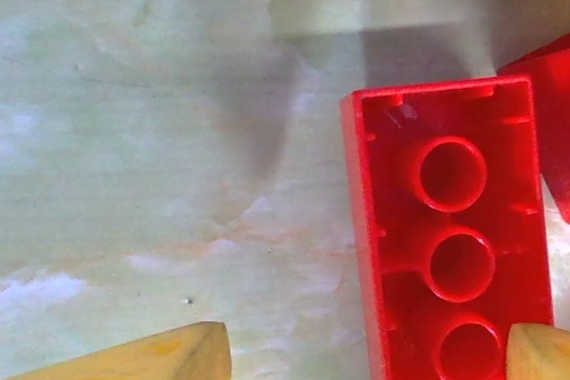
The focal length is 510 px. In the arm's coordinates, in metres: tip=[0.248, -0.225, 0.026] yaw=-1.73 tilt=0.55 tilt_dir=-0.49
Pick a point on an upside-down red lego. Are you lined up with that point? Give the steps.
Upside-down red lego: at (453, 261)
Where the gripper would land: (366, 315)
Error right in the picture ~ 0.015 m
Error up in the picture ~ 0.010 m
Picture right, in the arm's axes = (cos(yaw), sin(yaw)) = (cos(-1.73), sin(-1.73)) = (-0.159, -0.987)
Picture up, in the arm's axes = (-sin(yaw), cos(yaw)) = (0.987, -0.159)
Move = error right * picture right + error up * picture up = 0.015 * (-0.159, -0.987) + 0.010 * (0.987, -0.159) = (0.007, -0.016) m
Goal = tip + move = (0.248, -0.225) + (0.007, -0.016) = (0.255, -0.241) m
Distance to move = sqrt(0.007**2 + (-0.016)**2) = 0.017 m
Lined up (within 0.02 m)? 0.017 < 0.02, so yes
